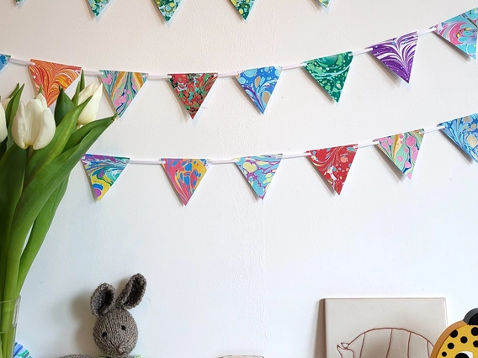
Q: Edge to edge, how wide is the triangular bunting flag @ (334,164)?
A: 5.5 centimetres.
